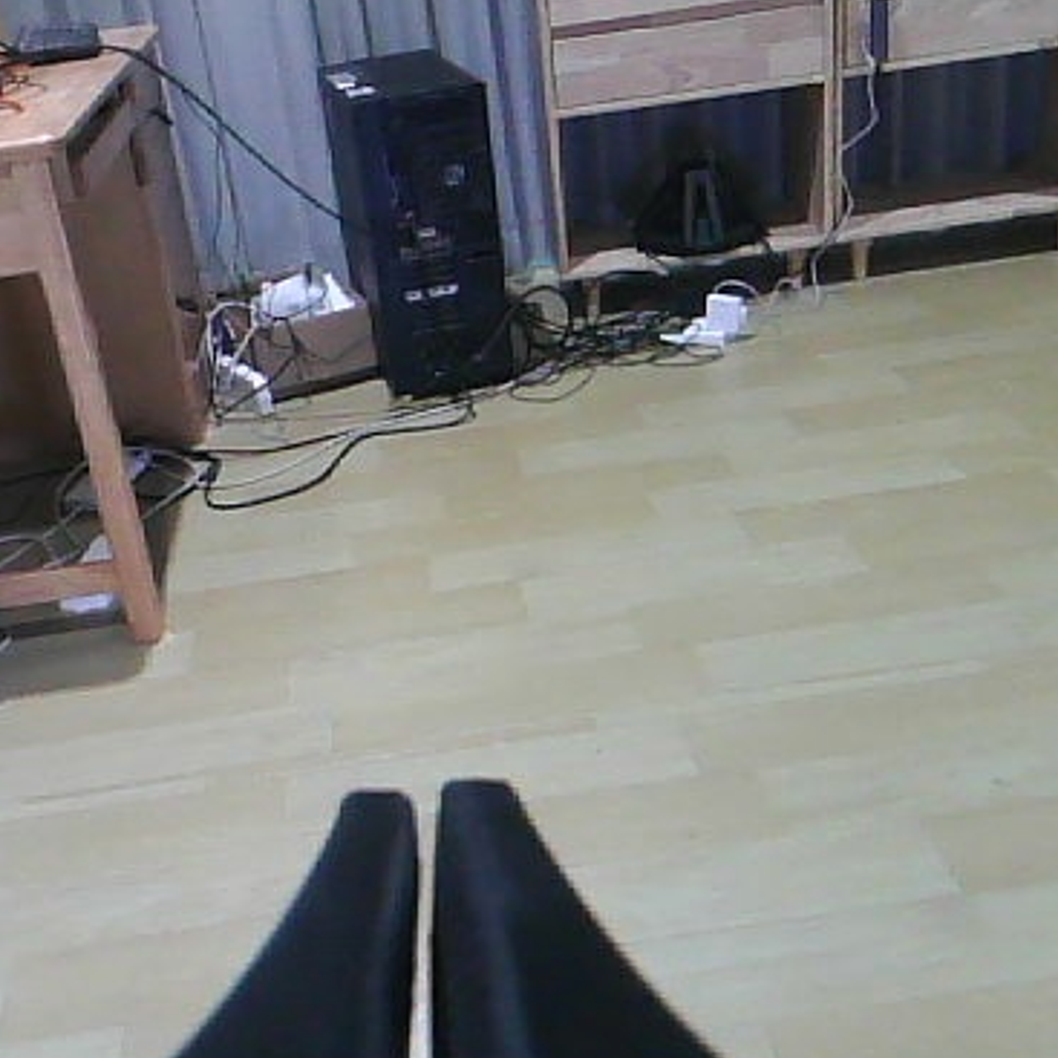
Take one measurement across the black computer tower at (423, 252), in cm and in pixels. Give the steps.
Actual size ≈ 70.8 cm
Endpoints: (399, 52), (441, 393)
Apparent size = sqrt((441 - 399)^2 + (393 - 52)^2) = 344 px
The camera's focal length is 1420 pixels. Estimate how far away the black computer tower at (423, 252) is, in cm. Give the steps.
Depth = focal length * actual size / apparent size = 1420 * 70.8 / 344 = 292.3 cm
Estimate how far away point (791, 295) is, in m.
3.12
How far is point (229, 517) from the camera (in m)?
2.46
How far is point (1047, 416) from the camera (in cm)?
238.5
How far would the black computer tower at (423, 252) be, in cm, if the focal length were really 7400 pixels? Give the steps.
Depth = focal length * actual size / apparent size = 7400 * 70.8 / 344 = 1523.0 cm
